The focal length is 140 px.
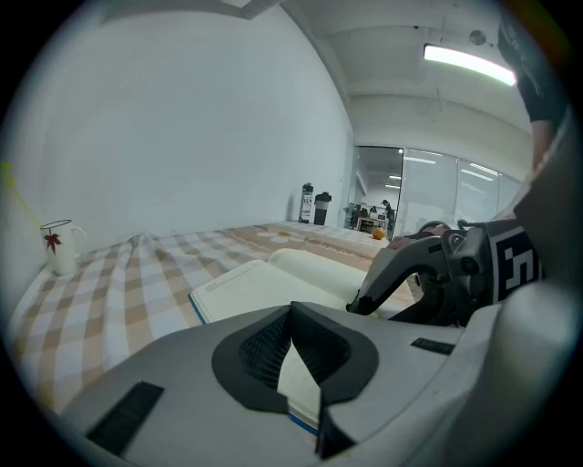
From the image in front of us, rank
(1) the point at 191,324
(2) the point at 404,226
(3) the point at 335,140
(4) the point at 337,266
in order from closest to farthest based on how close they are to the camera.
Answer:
(1) the point at 191,324
(4) the point at 337,266
(3) the point at 335,140
(2) the point at 404,226

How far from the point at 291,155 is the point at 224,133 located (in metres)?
0.461

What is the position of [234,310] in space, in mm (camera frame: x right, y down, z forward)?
(-72, 99, 150)

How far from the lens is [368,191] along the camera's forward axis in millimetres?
3429

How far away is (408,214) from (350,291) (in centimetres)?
309.6

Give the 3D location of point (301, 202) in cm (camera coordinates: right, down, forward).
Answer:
(5.9, -18.3, 85.3)

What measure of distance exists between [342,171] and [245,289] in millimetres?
2069

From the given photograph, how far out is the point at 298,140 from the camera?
0.805 meters

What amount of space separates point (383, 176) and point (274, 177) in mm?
3792

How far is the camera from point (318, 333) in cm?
6.9

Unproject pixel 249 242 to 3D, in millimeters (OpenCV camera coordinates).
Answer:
(-128, 31, 401)

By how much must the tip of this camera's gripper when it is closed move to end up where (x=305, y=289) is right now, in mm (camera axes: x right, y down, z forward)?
(15, 40, 102)

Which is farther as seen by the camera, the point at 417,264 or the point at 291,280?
the point at 291,280

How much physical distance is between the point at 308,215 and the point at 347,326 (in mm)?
829

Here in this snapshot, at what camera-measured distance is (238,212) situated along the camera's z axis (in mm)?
560

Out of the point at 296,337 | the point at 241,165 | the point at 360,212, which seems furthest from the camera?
the point at 360,212

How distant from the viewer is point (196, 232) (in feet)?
1.368

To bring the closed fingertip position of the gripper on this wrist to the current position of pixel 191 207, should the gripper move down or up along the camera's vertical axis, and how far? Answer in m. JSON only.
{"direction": "up", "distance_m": 0.135}

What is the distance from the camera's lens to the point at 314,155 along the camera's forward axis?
1.029 meters

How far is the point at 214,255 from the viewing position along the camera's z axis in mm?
283

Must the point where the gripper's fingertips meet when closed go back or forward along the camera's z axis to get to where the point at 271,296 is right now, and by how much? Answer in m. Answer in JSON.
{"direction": "forward", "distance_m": 0.077}

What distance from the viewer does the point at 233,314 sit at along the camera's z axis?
14.4 cm

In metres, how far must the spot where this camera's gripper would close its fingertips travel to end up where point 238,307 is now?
0.100

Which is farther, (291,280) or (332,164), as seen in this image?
(332,164)

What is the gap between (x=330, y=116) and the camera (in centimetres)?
116.2

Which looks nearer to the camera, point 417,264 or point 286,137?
point 417,264

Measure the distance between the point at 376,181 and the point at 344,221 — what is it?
85.38 inches
